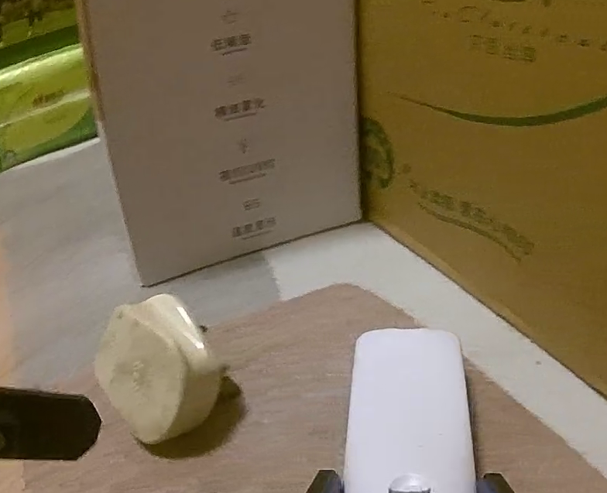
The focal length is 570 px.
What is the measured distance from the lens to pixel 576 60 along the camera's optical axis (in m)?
0.17

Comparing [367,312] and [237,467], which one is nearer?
[237,467]

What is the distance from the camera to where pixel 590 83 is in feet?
0.54

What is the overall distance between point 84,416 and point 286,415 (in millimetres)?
88

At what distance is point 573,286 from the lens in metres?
0.20

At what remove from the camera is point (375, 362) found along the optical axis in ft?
0.57

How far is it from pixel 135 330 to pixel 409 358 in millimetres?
100

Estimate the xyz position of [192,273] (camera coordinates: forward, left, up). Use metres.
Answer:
(0.310, 0.060, -0.013)

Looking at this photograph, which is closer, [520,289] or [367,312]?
[520,289]

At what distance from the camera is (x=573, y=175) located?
183 millimetres

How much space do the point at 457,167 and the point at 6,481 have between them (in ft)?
0.75

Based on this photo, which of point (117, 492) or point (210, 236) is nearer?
point (117, 492)

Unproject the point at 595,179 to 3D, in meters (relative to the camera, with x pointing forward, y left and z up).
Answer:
(0.174, -0.095, 0.025)

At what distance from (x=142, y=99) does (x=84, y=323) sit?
0.374 feet

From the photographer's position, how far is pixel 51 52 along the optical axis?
1.790ft

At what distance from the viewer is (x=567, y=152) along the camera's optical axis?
183 millimetres

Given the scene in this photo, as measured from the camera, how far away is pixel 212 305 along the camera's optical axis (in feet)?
0.92

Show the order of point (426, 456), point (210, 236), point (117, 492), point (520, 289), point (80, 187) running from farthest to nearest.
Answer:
point (80, 187) > point (210, 236) > point (520, 289) > point (117, 492) > point (426, 456)

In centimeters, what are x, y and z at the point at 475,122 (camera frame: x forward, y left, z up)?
(22.5, -6.8, 5.2)

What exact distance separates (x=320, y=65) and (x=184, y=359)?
16.8 centimetres

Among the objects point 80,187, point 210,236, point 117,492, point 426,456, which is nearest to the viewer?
point 426,456

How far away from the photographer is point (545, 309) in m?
0.21

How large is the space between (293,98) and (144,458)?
0.605ft
